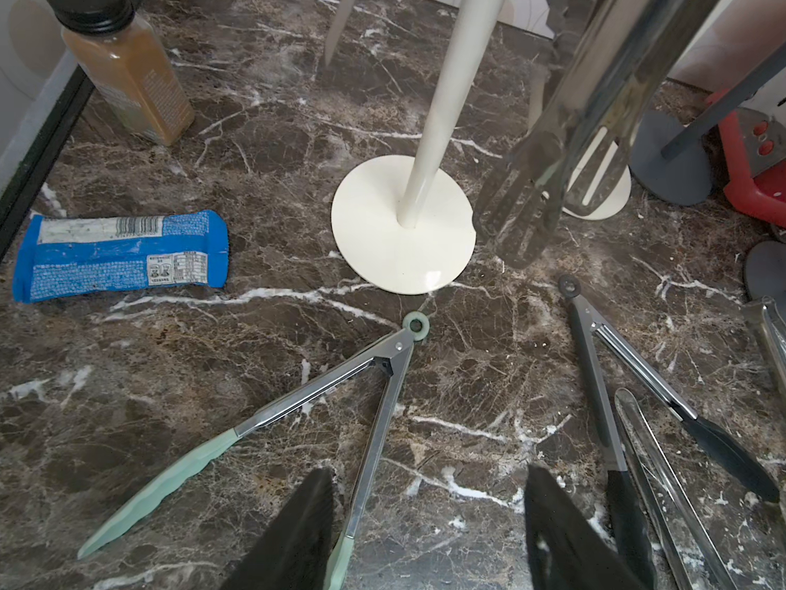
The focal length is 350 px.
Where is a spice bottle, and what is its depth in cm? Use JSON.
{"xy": [109, 37], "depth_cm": 22.8}
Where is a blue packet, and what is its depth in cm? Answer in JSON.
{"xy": [155, 250], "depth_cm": 26.5}
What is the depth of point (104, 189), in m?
0.28
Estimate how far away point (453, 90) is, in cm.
20.3
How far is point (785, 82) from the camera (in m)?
0.40
